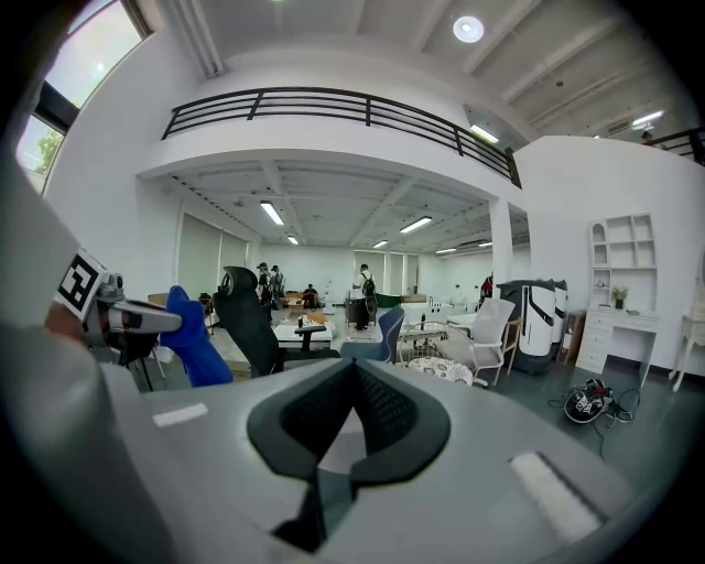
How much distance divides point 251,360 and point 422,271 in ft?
19.476

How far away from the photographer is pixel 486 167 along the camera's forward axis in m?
2.104

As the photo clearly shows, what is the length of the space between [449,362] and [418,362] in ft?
0.778

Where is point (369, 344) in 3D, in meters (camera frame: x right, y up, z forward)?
(0.152, -0.614, 1.541)

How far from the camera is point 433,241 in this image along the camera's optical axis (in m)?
5.505

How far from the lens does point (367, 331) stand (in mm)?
4163

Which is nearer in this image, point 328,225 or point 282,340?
point 282,340

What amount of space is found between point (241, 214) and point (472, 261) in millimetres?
7626

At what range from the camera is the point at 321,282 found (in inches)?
218.03

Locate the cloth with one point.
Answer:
[195, 342]

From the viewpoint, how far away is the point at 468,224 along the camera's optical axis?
3.900 meters

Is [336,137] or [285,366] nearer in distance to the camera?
[285,366]

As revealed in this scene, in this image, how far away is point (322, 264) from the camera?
5.551 meters

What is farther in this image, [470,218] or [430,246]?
[430,246]

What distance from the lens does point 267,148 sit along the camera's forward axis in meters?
1.339

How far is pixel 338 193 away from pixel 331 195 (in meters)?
0.169

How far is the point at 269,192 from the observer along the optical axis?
9.025 feet

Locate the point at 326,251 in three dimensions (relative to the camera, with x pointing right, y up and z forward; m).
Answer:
(-0.925, 0.984, 5.585)
